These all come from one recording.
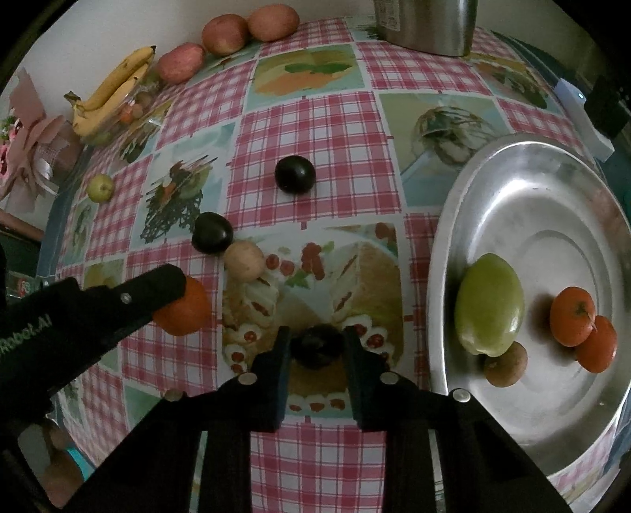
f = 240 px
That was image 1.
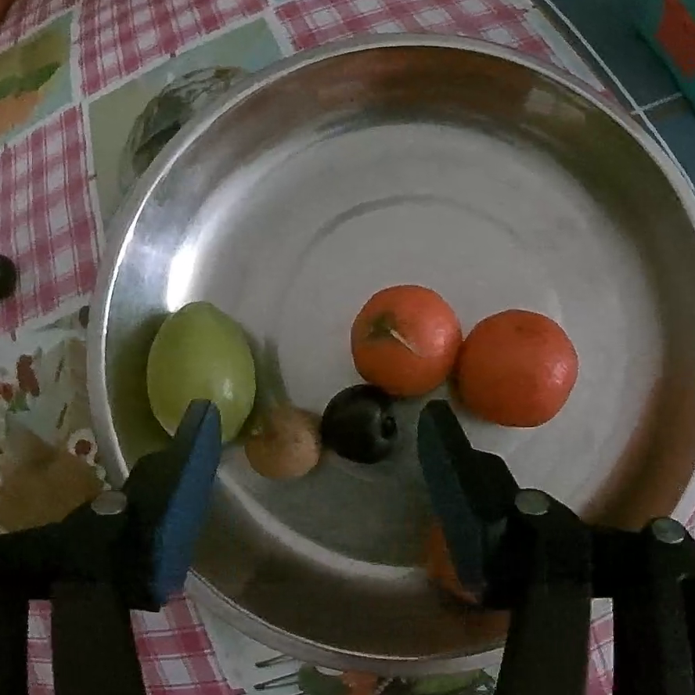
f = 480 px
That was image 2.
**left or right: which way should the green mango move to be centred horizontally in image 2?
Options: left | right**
right

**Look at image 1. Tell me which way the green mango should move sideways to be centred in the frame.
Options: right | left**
left

